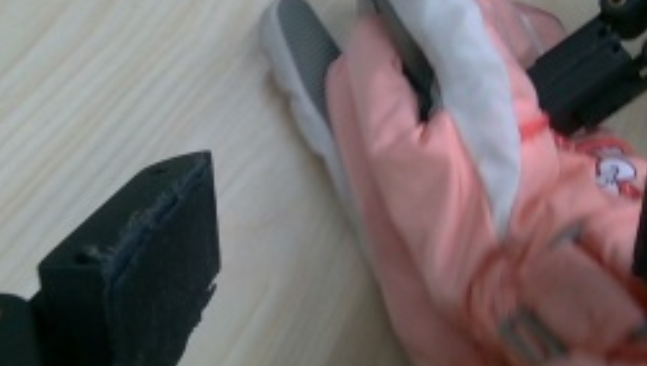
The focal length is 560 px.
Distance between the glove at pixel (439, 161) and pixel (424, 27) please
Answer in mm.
Approx. 37mm.
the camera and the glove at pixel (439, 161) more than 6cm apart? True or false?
True.
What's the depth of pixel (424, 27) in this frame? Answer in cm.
Approx. 14.7cm.
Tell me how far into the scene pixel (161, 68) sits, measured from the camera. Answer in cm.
Approx. 21.7cm.
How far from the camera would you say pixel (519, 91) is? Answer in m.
Approx. 0.144m.
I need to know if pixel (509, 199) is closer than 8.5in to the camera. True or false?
True.
